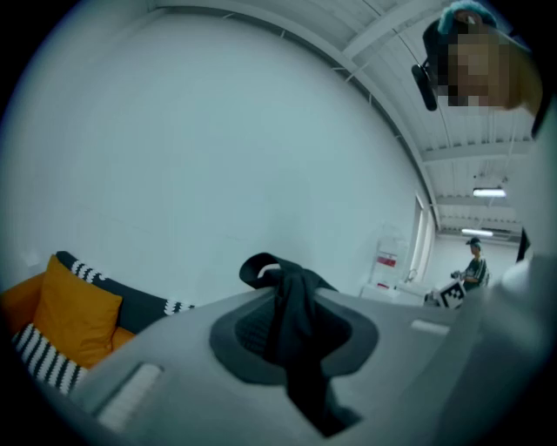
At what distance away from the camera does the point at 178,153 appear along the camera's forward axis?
506 mm

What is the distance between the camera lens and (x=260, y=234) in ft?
2.316

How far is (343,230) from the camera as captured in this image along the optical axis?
0.975 metres

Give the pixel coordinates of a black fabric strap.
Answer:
(296, 348)

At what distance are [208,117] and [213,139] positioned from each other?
0.151 metres

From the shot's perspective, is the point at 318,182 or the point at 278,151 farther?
the point at 318,182

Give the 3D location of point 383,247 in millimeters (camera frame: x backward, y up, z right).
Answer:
(-1172, -265, 1059)

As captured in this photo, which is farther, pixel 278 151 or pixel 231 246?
pixel 278 151

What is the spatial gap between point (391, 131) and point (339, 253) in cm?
209.2

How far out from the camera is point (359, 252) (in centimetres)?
108.8

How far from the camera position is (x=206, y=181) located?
1.896 feet

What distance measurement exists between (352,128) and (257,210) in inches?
47.36

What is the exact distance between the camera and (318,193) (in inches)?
33.70

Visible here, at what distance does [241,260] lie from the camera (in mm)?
670

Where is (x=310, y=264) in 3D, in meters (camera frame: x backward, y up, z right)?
(-0.856, -0.282, 0.188)

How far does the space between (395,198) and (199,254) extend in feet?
7.043

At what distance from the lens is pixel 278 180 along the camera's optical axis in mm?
733

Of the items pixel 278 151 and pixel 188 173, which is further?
pixel 278 151
